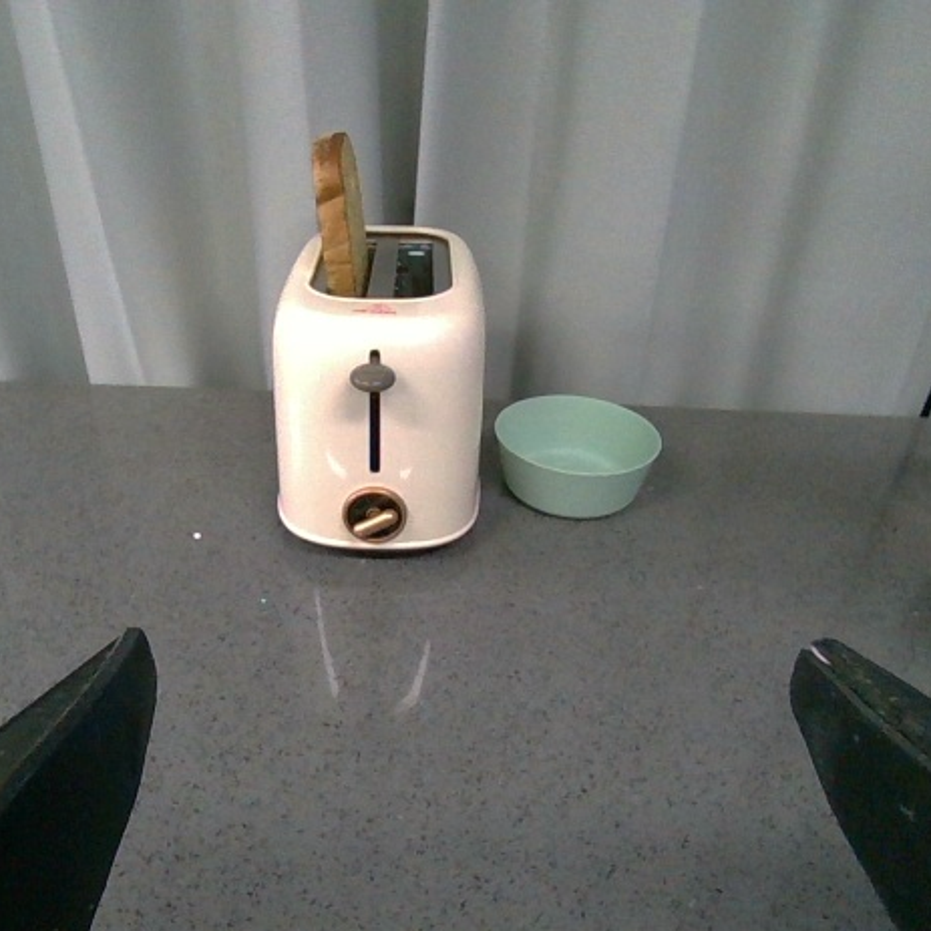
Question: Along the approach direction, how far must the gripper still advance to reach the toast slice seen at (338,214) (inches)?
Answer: 16.9 inches

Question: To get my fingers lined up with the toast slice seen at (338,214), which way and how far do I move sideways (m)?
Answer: 0.042 metres to the left

